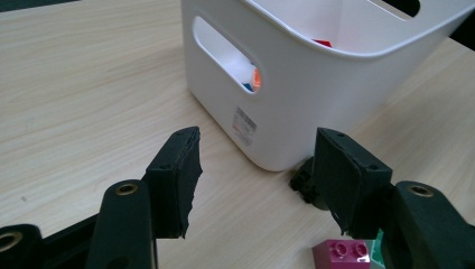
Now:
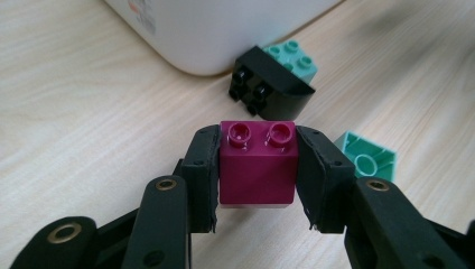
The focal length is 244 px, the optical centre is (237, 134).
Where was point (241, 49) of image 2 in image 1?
[303, 158]
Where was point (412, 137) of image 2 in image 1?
hidden
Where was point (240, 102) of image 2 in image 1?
[297, 192]
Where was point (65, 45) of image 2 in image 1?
hidden
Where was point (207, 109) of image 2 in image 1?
[275, 195]
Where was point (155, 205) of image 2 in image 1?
on the gripper
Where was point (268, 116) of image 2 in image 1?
[318, 204]
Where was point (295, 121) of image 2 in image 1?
hidden
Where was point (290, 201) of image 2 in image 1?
out of view
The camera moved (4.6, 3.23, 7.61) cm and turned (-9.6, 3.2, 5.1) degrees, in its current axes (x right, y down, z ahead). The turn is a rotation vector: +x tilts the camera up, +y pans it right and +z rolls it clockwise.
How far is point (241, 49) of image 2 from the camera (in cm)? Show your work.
Same point in image 1: (303, 158)
Lens distortion: small
Corrected for the turn = (303, 158) rotated by (9.6, -3.2, -5.1) degrees = (289, 112)
Parallax in y = 112 - 49 = 63 px
Pixels from centre = 112 - 134 = -22 px
Depth = (focal length * move down - pixels from centre * move ahead) / parallax = (244 * 3.23 - (-22) * 7.61) / 63 = (788.12 - (-167.42)) / 63 = 955.54 / 63 = 15.2 cm
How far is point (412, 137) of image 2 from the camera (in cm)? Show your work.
Same point in image 1: hidden, so can't triangulate
Estimated depth ≈ 17.8 cm
